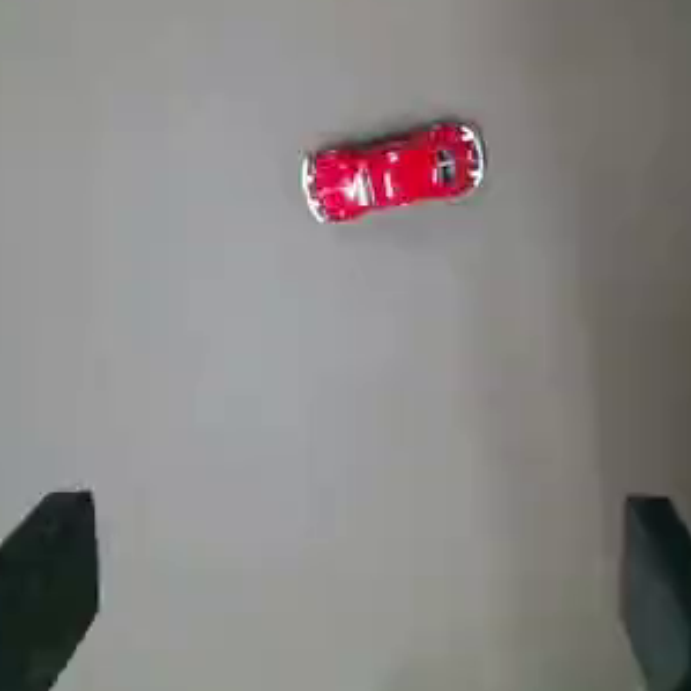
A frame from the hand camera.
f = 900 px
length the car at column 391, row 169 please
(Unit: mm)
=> 121 millimetres
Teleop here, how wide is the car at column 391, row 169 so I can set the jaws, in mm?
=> 47 millimetres
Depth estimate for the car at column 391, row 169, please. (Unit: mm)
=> 578 millimetres
